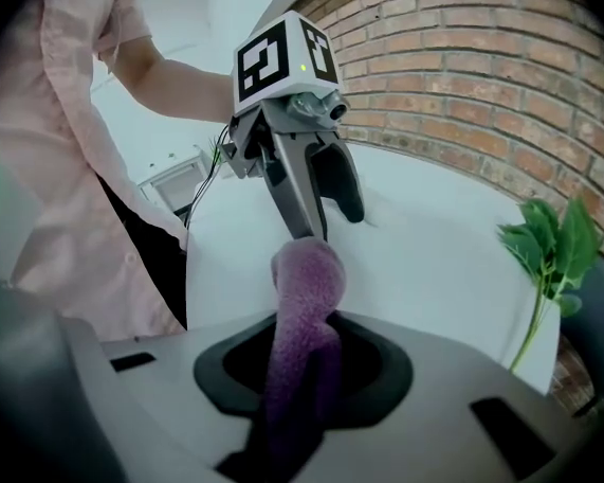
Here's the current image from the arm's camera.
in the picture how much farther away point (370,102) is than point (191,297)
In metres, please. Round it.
0.22 m
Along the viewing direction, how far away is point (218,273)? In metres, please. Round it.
0.18 m
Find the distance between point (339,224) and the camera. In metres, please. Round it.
0.21 m
